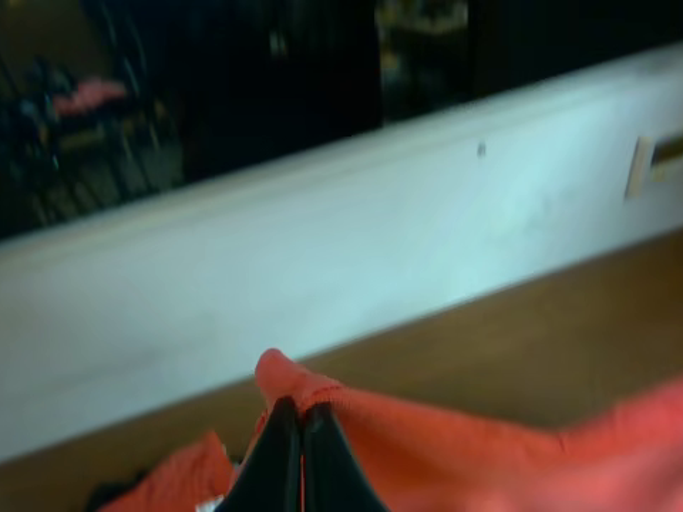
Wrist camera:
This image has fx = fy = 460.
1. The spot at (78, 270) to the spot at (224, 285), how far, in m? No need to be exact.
I'd say 0.22m.
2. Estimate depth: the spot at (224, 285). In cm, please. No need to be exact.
Close to 77cm.
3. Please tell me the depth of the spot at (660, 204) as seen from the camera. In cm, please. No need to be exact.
Roughly 104cm from the viewpoint.
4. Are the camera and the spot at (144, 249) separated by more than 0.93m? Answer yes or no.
No
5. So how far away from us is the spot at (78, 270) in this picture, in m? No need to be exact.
About 0.67m.
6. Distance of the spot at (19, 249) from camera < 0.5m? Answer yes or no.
No
